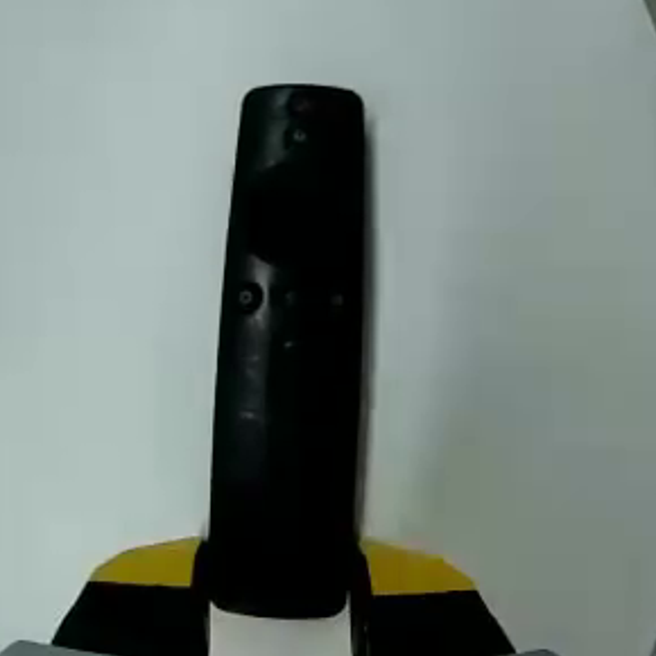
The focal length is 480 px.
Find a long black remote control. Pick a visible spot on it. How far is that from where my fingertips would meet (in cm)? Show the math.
Where the fingertips would meet: pixel (277, 483), depth ≈ 12.4 cm
Long black remote control: pixel (279, 559), depth ≈ 10.3 cm
Forward = object depth − fingertip depth = 10.3 − 12.4 = -2.1 cm
Right of the fingertips ≈ 0.1 cm
Down from the fingertips ≈ 1.2 cm
Straight-line distance = √(forward² + right² + down²) = √((-2.1)² + 0.1² + 1.2²) = 2.4 cm
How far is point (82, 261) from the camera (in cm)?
14.5
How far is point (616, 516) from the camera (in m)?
0.121
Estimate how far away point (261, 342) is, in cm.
11.2
